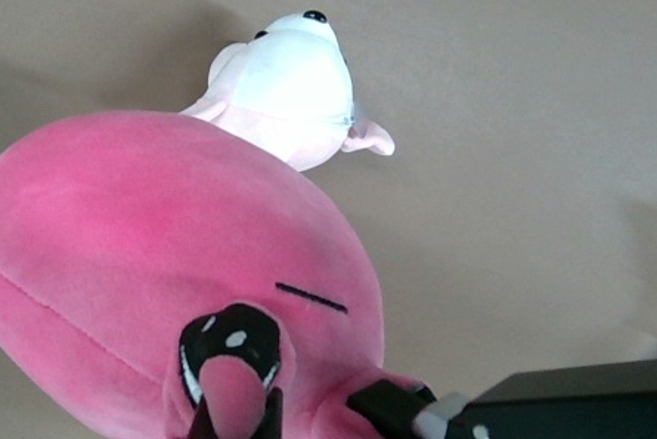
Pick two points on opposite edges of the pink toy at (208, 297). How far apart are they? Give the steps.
Real size: about 11.3 cm
Edges: (102, 434), (302, 177)
Size in pixels = sqrt((302 - 102)^2 + (434 - 177)^2) = 326 px
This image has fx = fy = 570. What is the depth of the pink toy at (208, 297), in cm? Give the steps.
Distance from the camera = focal length * real size / size in pixels = 570 * 11.3 / 326 = 19.8 cm
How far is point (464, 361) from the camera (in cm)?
70.6
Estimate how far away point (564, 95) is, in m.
0.613
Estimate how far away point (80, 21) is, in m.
0.465
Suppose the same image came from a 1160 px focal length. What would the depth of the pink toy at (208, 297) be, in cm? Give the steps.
Distance from the camera = focal length * real size / size in pixels = 1160 * 11.3 / 326 = 40.2 cm
